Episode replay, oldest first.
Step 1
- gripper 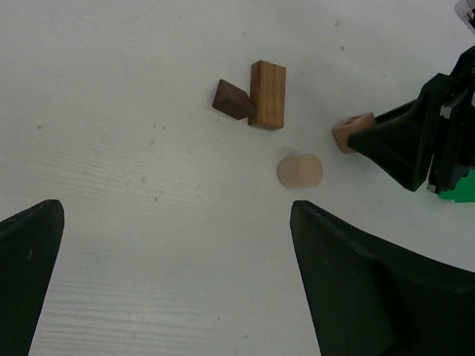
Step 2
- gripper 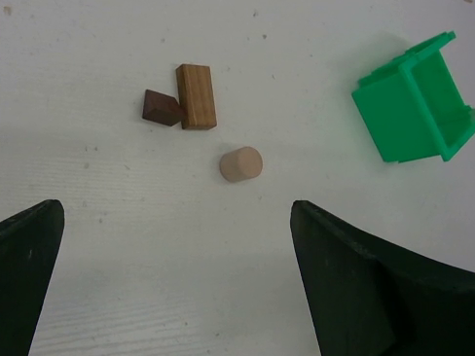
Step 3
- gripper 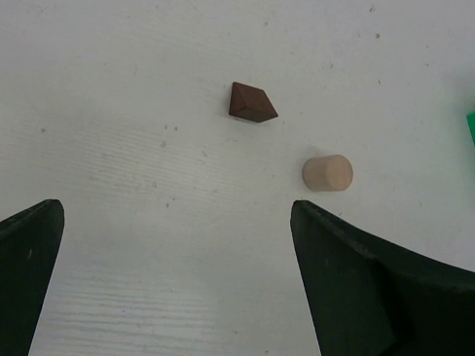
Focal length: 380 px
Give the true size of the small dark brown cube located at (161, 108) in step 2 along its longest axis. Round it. Around 4 centimetres long.
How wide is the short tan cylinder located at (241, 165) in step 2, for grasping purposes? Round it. Roughly 3 centimetres.
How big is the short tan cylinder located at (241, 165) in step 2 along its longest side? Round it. 4 centimetres.
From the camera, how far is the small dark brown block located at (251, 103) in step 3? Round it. Its depth is about 30 centimetres.
